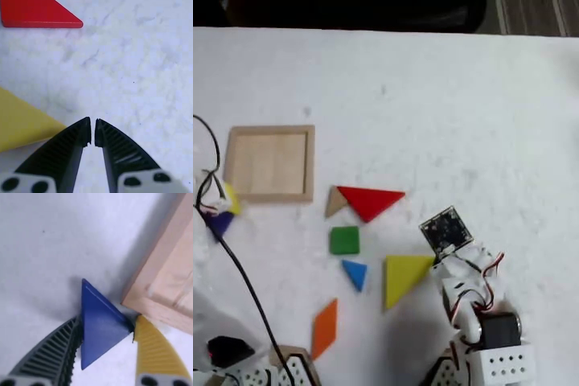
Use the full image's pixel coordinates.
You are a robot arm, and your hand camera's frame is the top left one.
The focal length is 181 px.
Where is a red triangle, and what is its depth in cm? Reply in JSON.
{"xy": [34, 12], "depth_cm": 15.7}
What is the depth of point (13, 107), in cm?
13.5
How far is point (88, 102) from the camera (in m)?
0.159
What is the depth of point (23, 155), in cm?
13.5
